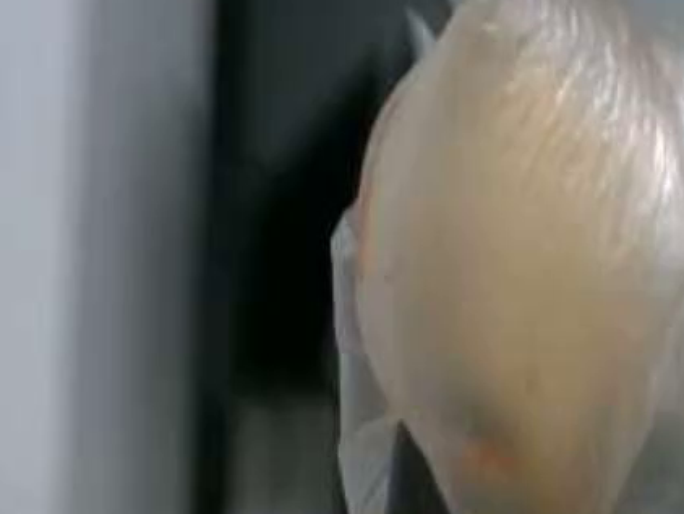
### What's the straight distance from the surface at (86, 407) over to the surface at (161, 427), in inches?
3.7 in

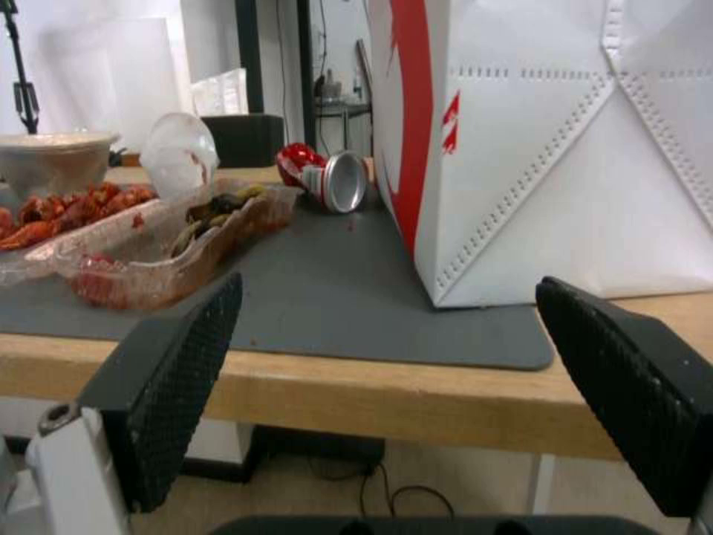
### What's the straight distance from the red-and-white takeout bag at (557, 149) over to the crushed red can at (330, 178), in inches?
9.0 in

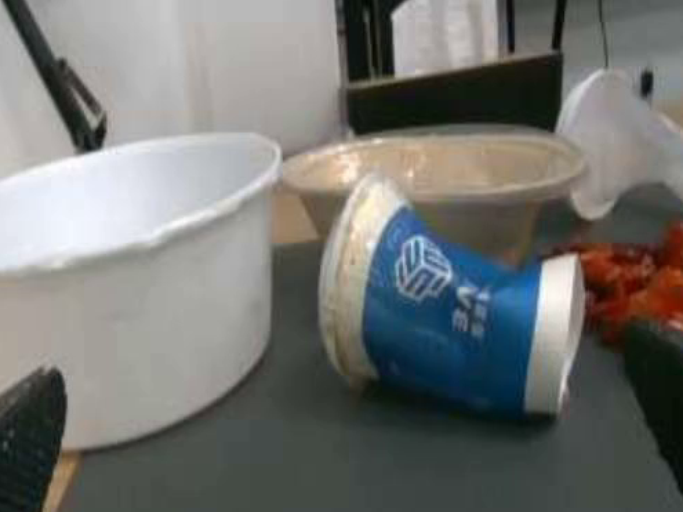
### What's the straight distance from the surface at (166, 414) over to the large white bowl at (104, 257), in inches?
3.4 in

